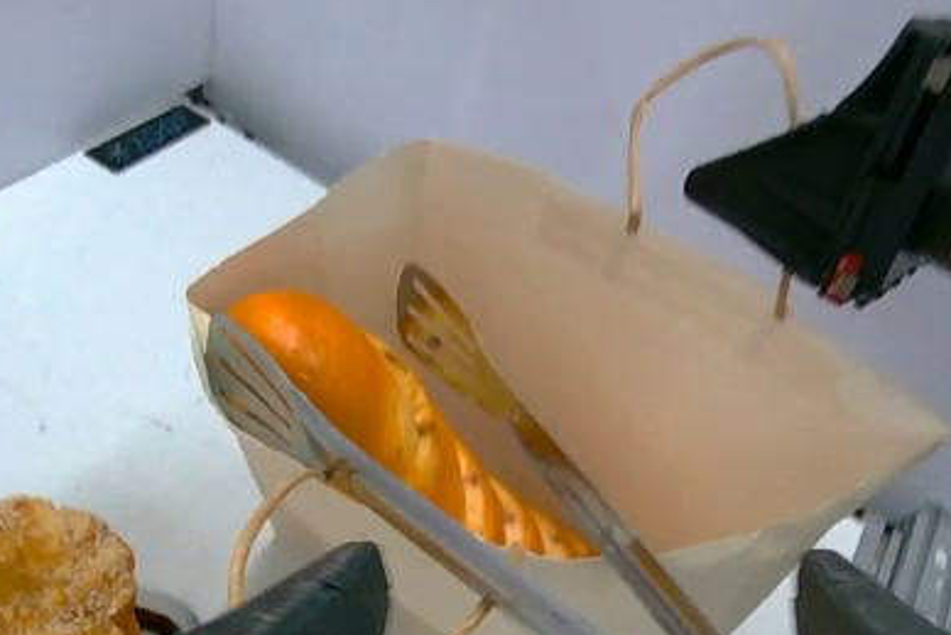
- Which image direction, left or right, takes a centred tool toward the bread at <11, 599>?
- left
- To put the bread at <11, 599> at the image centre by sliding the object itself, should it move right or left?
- right
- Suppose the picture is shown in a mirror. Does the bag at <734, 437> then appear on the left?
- yes
